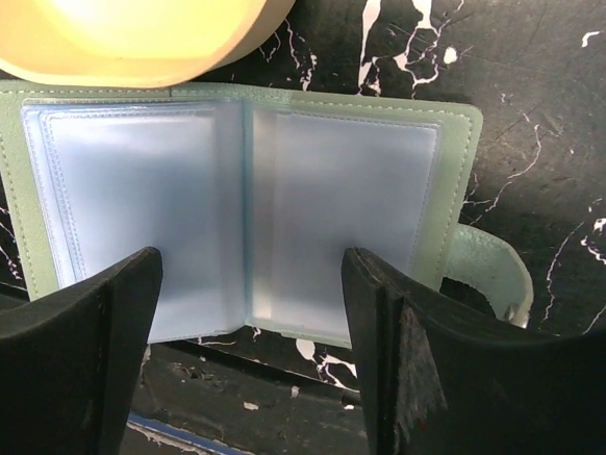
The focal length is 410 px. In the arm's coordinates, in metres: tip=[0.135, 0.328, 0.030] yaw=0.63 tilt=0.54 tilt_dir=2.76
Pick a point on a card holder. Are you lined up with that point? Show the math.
Card holder: at (253, 183)
Going straight down, the gripper lands at: (259, 242)
Gap right in the image ≈ -0.002 m
Gap up in the image ≈ 0.024 m
Image right, in the arm's axes = (cos(yaw), sin(yaw)) = (cos(0.63), sin(0.63)) = (0.808, 0.589)
Image up, in the arm's axes = (-sin(yaw), cos(yaw)) = (-0.589, 0.808)
Move = gap right × image right + gap up × image up = -0.002 × (0.808, 0.589) + 0.024 × (-0.589, 0.808) = (-0.016, 0.018) m
Goal = tip + move = (0.135, 0.328) + (-0.016, 0.018) = (0.119, 0.346) m
Length of the move = √((-0.016)² + 0.018²) = 0.024 m
Lined up (within 0.02 m)? 0.024 ≥ 0.02, so no
